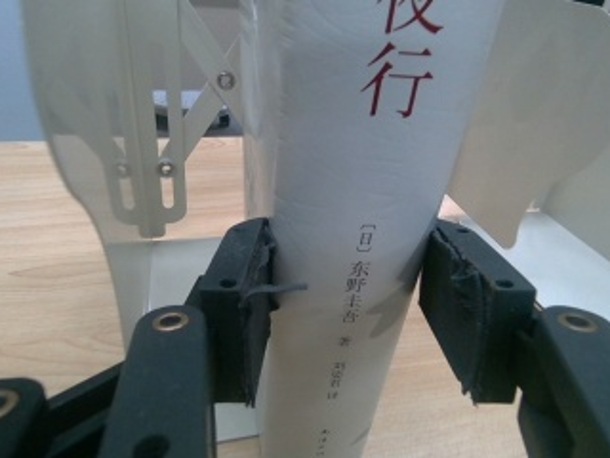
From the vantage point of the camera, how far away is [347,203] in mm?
78

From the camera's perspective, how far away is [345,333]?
0.301 feet

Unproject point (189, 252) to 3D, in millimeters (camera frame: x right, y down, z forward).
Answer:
(-70, 14, 249)

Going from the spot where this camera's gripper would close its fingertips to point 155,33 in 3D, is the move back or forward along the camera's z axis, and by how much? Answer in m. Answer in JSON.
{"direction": "forward", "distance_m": 0.083}

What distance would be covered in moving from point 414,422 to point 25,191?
0.965ft

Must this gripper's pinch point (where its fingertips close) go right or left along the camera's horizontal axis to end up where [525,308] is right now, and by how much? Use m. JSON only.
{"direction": "right", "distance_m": 0.028}

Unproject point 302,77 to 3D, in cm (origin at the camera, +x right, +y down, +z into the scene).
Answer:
(0.0, -2.6, 7.0)

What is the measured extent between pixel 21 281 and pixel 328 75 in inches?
8.85

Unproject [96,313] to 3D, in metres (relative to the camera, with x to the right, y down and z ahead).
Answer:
(-0.105, 0.043, 0.207)

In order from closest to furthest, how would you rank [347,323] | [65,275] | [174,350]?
[174,350]
[347,323]
[65,275]

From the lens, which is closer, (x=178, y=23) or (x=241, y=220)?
(x=178, y=23)

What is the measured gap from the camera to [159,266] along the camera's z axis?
0.236 meters

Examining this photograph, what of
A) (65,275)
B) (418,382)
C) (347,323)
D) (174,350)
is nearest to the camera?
(174,350)

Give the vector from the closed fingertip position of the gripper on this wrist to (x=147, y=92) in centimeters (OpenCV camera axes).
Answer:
(-8.9, -7.5, 9.5)

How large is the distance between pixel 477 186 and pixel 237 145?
22.4 cm

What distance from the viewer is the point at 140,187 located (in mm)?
214

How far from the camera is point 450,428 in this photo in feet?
0.578

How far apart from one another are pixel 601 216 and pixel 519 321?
277mm

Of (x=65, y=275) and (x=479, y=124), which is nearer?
(x=65, y=275)

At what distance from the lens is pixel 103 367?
18.2 centimetres

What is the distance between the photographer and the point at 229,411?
0.170 meters

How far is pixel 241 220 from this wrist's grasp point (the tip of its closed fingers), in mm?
183

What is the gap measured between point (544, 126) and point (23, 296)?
0.948 feet

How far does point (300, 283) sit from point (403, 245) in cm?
2.3

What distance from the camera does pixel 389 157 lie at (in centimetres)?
7.5

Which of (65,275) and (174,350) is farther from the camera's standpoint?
(65,275)

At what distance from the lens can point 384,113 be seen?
0.071 metres
